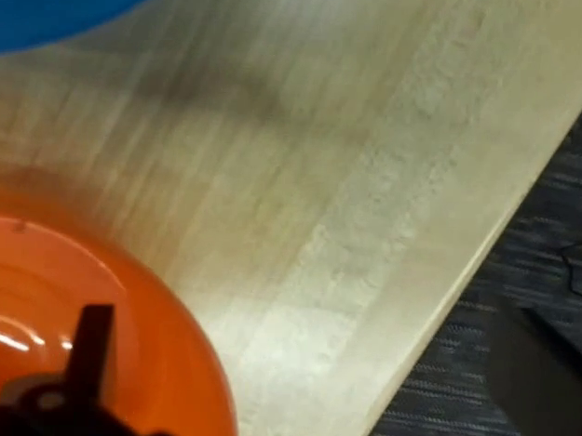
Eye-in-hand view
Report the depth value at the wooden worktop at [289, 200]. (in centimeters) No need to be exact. about 18 centimeters
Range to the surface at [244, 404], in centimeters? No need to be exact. about 20 centimeters
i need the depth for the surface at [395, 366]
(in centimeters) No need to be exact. about 21 centimeters
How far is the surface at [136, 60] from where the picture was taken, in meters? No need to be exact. about 0.16 meters
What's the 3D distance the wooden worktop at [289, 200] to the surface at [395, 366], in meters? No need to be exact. about 0.06 meters
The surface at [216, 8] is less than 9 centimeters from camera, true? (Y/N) N
